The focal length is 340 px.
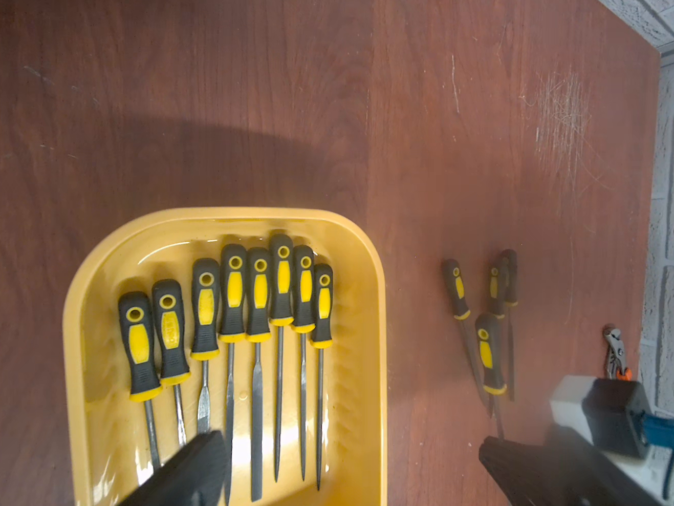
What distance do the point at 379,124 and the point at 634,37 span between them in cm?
54.0

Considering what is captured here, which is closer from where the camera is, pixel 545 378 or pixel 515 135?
pixel 515 135

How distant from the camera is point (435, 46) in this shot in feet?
1.055

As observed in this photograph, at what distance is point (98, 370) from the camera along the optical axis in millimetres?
203

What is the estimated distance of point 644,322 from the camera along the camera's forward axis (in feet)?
1.946

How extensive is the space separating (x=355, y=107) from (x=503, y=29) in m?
0.223

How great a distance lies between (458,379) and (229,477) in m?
0.231

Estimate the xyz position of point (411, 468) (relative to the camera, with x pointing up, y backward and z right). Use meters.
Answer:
(-0.202, -0.342, 0.077)

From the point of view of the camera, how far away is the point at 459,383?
1.189 feet

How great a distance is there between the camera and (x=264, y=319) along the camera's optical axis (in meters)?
0.256

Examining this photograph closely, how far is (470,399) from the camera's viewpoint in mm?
371

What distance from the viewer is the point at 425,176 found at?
32.6 centimetres

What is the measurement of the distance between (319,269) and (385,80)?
6.63 inches

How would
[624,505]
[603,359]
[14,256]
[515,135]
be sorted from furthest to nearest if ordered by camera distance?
[603,359]
[515,135]
[14,256]
[624,505]

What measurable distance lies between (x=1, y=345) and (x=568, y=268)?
553mm

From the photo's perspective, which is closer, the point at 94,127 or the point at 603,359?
the point at 94,127

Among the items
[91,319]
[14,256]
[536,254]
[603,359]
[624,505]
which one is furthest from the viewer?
[603,359]

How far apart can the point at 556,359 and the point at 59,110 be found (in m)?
0.550

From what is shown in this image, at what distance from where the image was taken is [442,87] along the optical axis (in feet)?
1.076

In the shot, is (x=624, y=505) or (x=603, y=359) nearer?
(x=624, y=505)

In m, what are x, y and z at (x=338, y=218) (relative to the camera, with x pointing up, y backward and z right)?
(0.021, -0.223, 0.003)

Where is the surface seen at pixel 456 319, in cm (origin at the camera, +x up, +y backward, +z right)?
(-6.6, -35.4, 13.0)

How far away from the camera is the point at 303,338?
276 mm
